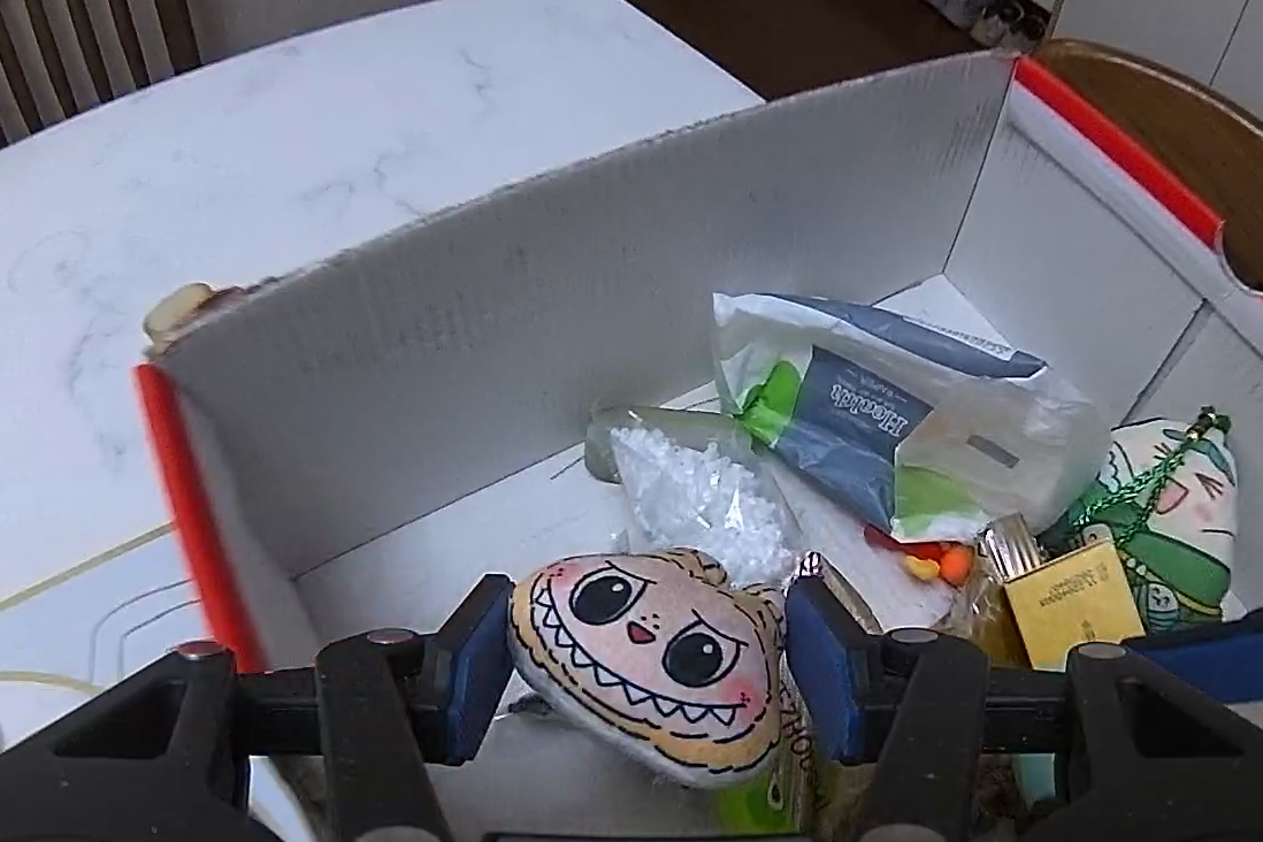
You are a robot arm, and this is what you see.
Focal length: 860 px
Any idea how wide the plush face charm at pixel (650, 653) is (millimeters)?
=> 42
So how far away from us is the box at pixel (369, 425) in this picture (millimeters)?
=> 222
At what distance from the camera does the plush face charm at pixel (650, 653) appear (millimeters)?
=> 129
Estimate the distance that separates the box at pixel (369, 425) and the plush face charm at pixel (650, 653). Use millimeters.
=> 124
